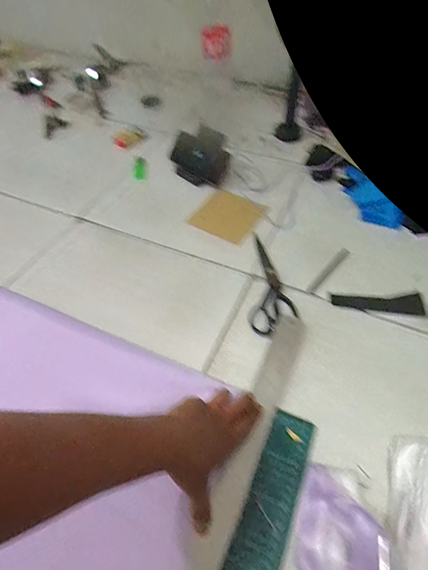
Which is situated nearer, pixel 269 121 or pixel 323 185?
pixel 323 185

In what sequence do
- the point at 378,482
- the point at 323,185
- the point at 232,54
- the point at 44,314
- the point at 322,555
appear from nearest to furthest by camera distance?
the point at 322,555, the point at 378,482, the point at 44,314, the point at 323,185, the point at 232,54

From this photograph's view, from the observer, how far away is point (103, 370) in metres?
0.526

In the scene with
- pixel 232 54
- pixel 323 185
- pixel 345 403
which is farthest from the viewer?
pixel 232 54

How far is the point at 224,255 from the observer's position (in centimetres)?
68.8

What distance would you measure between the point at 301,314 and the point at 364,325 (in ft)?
0.344

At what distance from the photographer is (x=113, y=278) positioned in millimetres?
693

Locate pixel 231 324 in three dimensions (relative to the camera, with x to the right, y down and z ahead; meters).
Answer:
(0.030, 0.065, 0.579)

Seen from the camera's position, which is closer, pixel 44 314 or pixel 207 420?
pixel 207 420

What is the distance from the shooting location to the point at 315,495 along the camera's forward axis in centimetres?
40.5

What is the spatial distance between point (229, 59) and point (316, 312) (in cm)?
80.6

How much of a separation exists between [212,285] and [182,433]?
31.8 cm

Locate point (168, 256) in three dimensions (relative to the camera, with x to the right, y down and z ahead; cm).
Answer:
(-9.2, -5.8, 70.5)

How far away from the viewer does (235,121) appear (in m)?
1.075

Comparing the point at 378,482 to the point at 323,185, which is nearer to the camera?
the point at 378,482

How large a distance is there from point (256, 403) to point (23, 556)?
312 millimetres

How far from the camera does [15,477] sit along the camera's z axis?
228 millimetres

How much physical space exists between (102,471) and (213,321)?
34.0 centimetres

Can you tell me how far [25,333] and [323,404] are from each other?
0.495 m

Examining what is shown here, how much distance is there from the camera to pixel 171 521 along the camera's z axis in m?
0.391

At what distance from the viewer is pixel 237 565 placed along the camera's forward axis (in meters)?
0.379

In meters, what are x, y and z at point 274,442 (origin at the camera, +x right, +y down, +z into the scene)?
(0.080, 0.208, 0.456)

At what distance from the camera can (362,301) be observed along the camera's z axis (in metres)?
0.602
